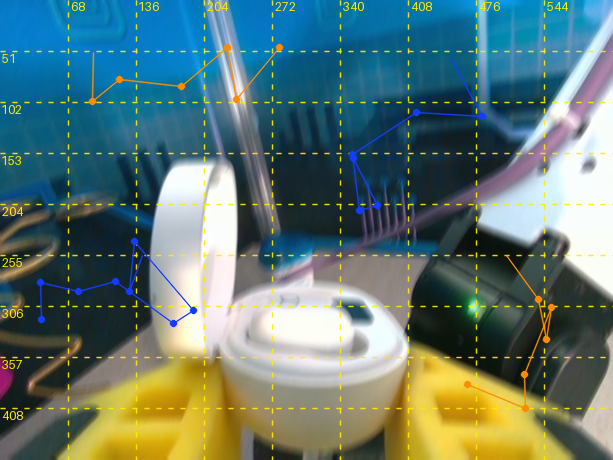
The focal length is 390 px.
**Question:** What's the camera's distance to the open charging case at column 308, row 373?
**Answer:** I'd say 6.3 cm.

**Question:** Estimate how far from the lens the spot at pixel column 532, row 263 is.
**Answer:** I'd say 16.1 cm.

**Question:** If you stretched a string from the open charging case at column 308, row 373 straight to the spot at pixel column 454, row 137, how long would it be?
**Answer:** 70.6 cm or so.

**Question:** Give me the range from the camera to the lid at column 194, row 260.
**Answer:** 5.8 cm from the camera.

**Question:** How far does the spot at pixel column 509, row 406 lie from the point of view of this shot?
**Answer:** It's 6.2 cm away.

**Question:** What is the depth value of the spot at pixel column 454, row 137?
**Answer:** Close to 68.9 cm.

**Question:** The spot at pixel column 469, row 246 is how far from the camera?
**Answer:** 19.7 cm, roughly.

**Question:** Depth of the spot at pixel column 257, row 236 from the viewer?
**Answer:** Around 96.6 cm.

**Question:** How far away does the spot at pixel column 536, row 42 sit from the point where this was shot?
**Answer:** The camera is 57.7 cm from the spot at pixel column 536, row 42.

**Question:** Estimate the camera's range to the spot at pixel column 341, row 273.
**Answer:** 73.9 cm or so.

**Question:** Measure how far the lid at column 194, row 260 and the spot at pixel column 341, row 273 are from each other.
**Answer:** About 69.0 cm.

